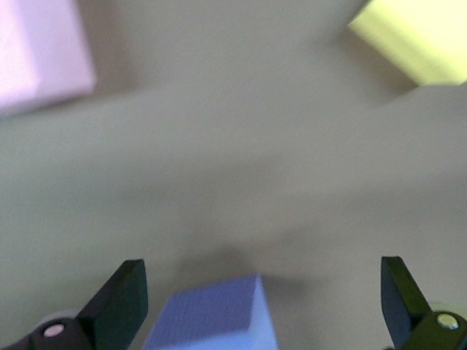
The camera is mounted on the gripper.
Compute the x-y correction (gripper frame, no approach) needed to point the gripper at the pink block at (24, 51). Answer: left by 4.6 inches; up by 3.5 inches
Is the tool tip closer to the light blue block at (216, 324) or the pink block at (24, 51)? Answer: the light blue block
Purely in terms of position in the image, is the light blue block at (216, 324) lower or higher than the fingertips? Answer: lower
